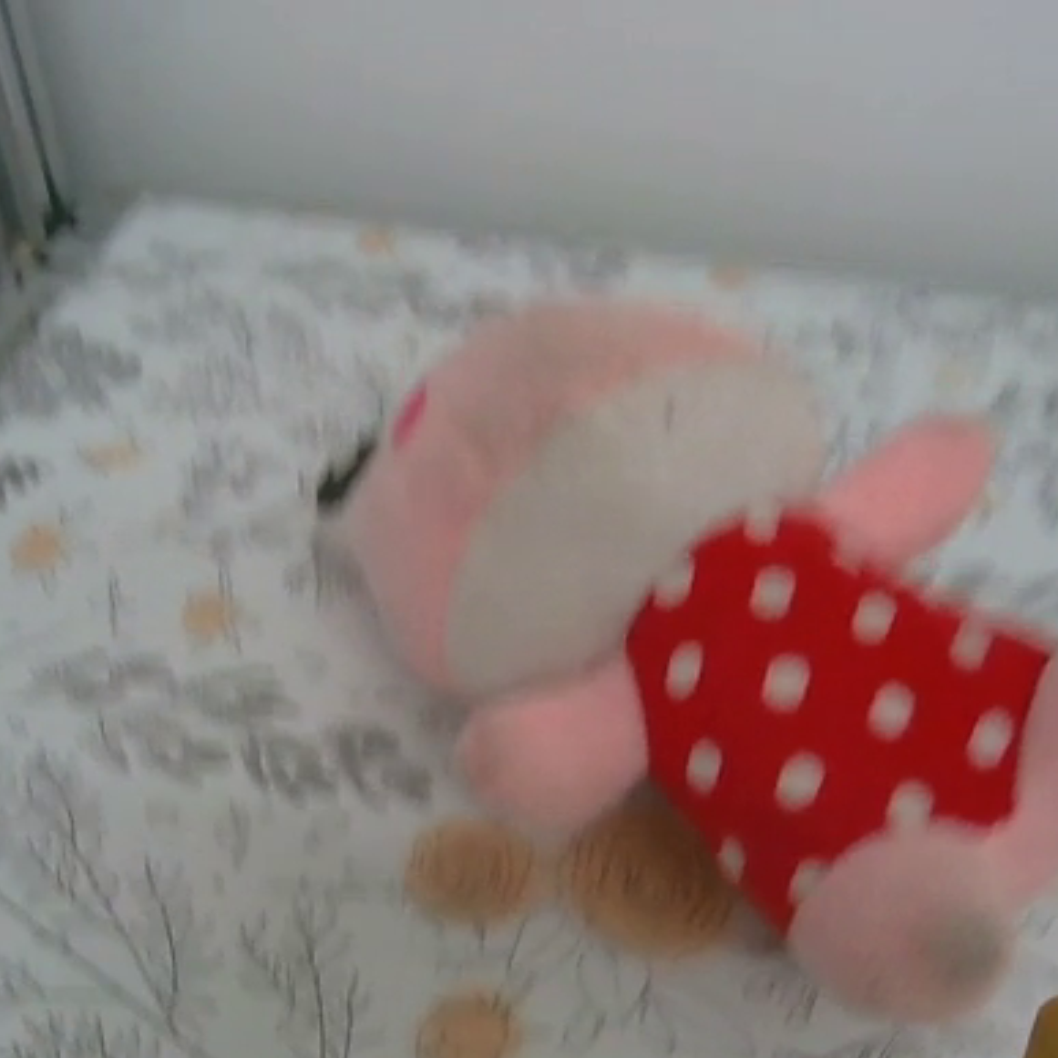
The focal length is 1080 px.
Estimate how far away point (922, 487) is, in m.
0.237
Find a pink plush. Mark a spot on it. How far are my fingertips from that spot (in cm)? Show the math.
Where the fingertips would meet: at (502, 1057), depth ≈ 9.3 cm
Pink plush: at (712, 657), depth ≈ 21.7 cm
Forward = object depth − fingertip depth = 21.7 − 9.3 = 12.4 cm
Right of the fingertips ≈ 4.5 cm
Down from the fingertips ≈ -3.5 cm
Straight-line distance = √(forward² + right² + down²) = √(12.4² + 4.5² + (-3.5)²) = 13.6 cm
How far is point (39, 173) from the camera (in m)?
0.468
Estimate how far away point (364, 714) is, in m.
0.277
